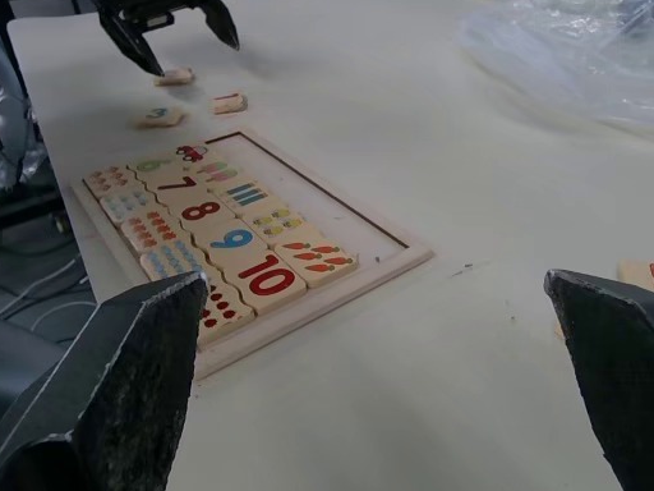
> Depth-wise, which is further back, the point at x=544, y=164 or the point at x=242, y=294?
the point at x=544, y=164
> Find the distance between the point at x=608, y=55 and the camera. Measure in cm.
44.1 centimeters
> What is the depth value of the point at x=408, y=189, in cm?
29.5 centimeters
